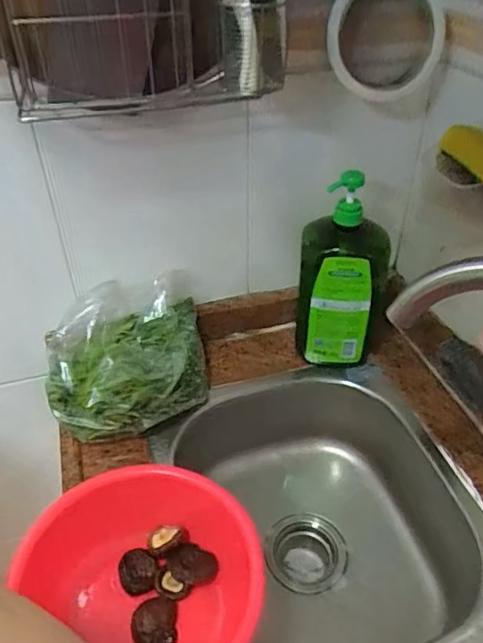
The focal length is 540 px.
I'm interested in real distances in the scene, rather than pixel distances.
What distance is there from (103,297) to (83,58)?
0.271 meters

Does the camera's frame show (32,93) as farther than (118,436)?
No

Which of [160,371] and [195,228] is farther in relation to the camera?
[195,228]

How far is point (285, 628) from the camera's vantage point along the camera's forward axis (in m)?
0.683

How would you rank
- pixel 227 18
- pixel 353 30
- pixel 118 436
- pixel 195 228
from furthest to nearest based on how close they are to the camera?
pixel 195 228, pixel 118 436, pixel 353 30, pixel 227 18

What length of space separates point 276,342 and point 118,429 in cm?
29.5

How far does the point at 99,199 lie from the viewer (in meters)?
0.681

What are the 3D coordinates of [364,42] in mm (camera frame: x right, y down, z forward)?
(146, -333, 636)

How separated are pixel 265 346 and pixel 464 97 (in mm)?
441

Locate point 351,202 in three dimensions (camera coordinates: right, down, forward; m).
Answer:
(0.140, -0.151, 0.678)

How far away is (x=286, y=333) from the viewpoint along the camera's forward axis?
856 millimetres

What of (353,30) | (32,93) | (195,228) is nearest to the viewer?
(32,93)

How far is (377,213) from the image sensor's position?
830mm

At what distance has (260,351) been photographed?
833mm

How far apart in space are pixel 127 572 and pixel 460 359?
0.455 m

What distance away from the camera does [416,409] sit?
2.394 feet

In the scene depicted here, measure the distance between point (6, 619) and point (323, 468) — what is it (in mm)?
584

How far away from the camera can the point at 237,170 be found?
717 millimetres

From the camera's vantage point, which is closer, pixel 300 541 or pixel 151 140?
pixel 151 140

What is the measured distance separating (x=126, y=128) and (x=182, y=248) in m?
0.224

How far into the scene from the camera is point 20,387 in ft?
2.677

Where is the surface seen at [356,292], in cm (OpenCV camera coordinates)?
(15.3, -3.9, 71.4)

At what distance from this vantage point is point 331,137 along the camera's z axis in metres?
0.706
